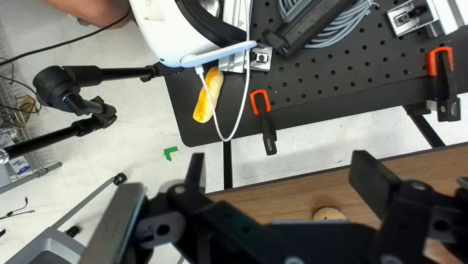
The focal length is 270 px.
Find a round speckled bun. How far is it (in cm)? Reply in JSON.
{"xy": [329, 213], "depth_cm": 48.3}
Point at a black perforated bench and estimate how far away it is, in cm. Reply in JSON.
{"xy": [329, 77], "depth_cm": 44.0}
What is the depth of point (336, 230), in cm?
9.2
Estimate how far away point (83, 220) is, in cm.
162.3
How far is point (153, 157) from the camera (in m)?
1.44
